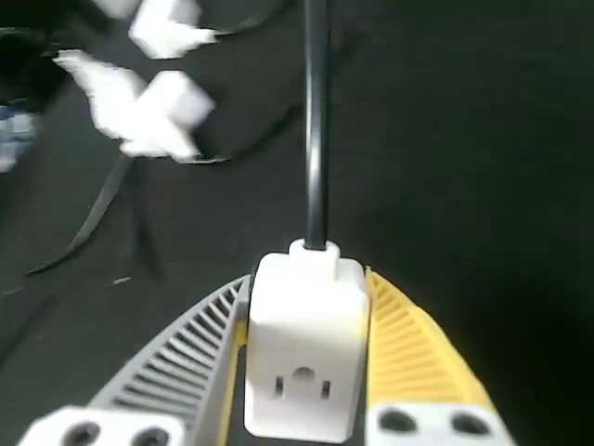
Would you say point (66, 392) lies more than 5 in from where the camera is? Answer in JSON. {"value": true}
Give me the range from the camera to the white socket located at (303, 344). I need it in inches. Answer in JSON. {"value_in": 4.3}
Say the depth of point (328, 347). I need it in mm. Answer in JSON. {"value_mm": 110}
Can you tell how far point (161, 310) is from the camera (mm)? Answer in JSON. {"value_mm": 240}
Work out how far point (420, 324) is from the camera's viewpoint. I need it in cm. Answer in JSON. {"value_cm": 10.4}
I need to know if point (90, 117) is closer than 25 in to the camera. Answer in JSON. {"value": true}
